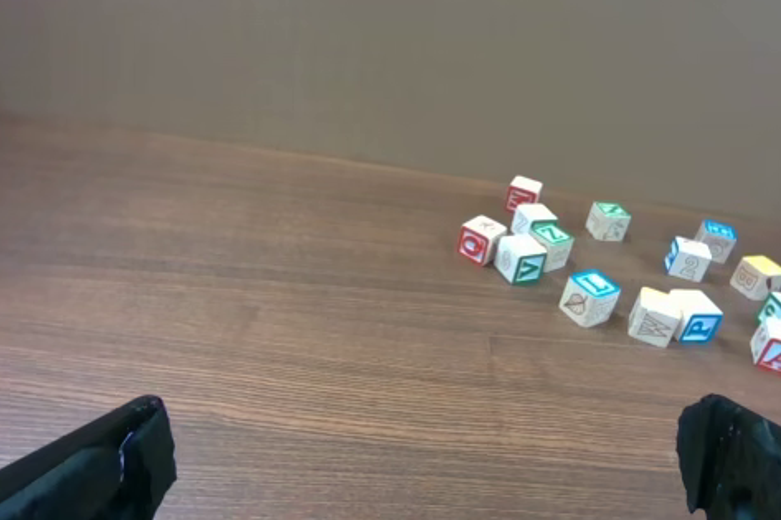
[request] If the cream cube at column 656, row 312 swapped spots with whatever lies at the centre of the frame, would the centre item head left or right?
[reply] Right.
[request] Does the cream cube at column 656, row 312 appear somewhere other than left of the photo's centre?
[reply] Yes.
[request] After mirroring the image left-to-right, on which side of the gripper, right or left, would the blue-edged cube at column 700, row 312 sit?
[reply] Left.
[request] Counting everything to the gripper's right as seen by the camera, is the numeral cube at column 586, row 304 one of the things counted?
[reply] Yes.
